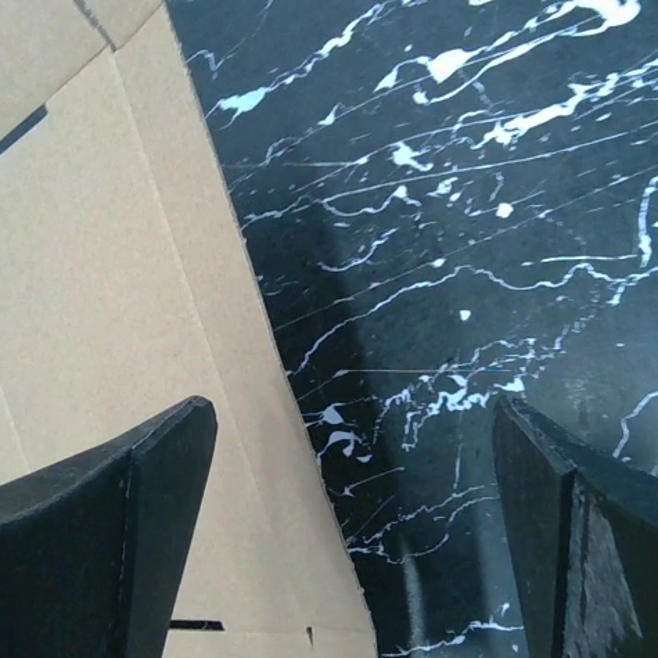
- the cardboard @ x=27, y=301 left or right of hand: left
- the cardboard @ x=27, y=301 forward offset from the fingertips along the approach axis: 8 cm
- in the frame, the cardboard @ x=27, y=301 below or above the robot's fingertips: above
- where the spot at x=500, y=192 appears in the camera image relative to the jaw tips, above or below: above
